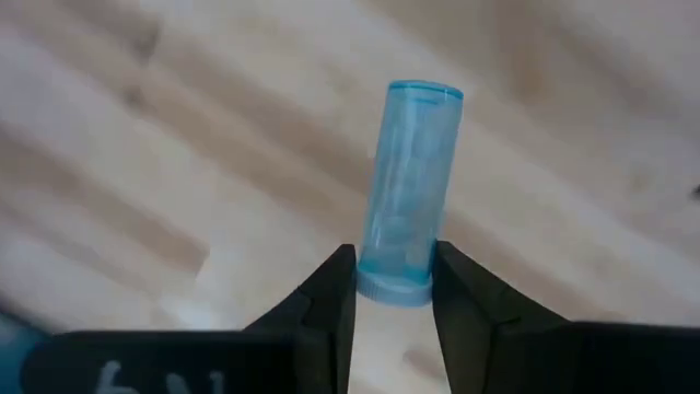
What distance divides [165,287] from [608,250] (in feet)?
1.41

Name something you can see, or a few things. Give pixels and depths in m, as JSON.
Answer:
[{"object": "pale-blue bottle", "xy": [410, 186], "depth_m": 0.104}]

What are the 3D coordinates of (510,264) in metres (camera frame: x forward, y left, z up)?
(0.320, -0.141, -0.055)

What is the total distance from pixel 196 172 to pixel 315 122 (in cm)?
12.1

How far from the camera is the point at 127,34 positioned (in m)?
0.28

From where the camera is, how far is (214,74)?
28.5 cm

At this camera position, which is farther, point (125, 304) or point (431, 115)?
point (125, 304)

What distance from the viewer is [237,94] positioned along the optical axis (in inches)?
11.35

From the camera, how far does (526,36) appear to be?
251 millimetres

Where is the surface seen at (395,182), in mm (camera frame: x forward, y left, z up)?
(105, -12, 6)

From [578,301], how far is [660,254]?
7.7 cm

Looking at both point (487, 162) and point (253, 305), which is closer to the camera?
point (487, 162)

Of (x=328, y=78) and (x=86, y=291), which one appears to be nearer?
(x=328, y=78)

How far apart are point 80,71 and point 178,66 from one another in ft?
0.29

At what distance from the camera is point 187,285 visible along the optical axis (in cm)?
37.0

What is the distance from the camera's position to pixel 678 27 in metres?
0.24

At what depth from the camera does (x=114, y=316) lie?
399 mm

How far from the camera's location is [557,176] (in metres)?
0.29
